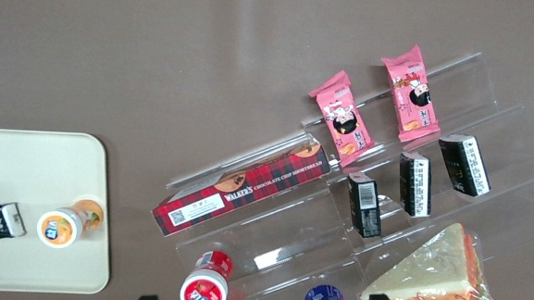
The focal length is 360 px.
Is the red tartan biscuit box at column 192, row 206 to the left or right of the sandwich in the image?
left
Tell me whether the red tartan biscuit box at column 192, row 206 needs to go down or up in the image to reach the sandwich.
down
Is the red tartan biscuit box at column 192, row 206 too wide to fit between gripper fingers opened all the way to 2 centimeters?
Yes.
